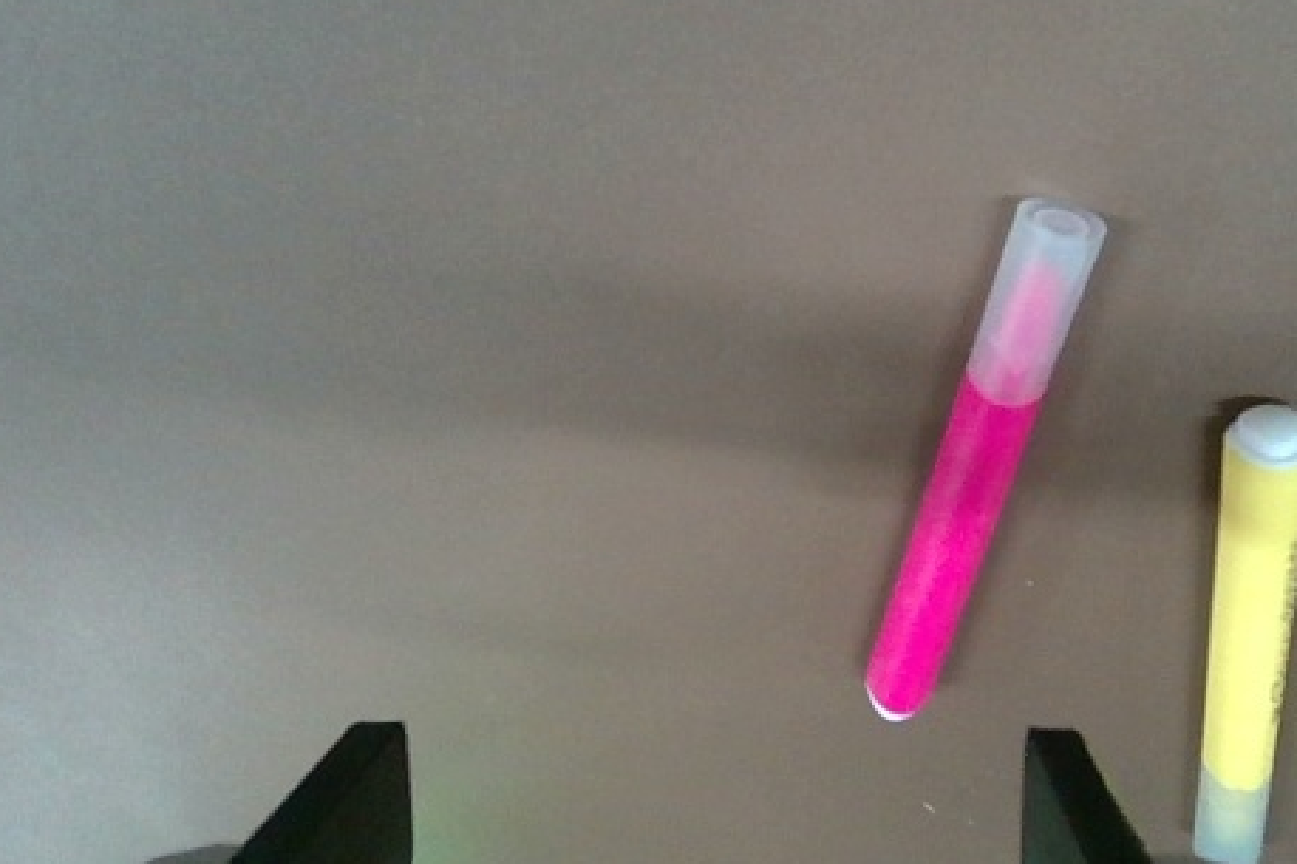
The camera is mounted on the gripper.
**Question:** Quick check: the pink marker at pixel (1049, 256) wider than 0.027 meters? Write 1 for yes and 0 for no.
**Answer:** 0

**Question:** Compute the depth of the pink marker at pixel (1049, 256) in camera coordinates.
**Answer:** 18.8 centimeters

